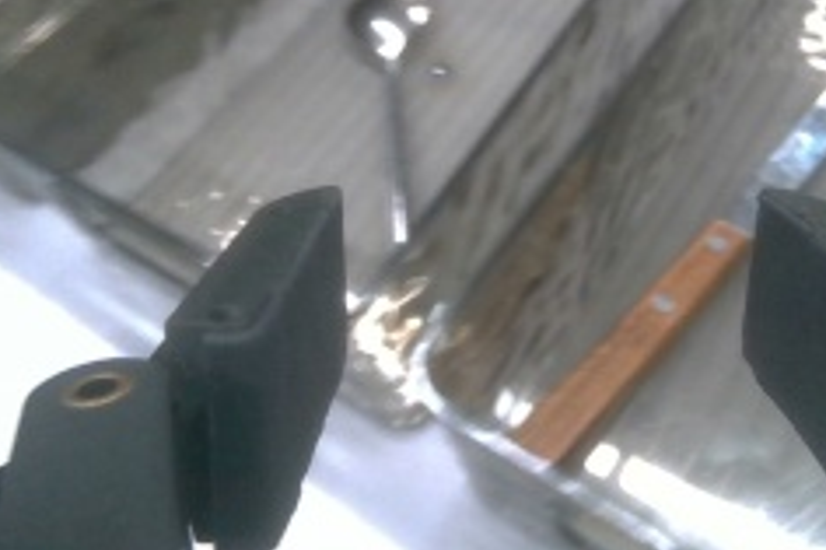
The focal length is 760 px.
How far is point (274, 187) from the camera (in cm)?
28.3
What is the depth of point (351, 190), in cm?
27.8
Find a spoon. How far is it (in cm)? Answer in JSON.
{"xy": [390, 15], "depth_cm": 32.2}
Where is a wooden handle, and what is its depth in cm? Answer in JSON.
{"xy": [558, 425], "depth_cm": 20.3}
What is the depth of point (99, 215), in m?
0.198
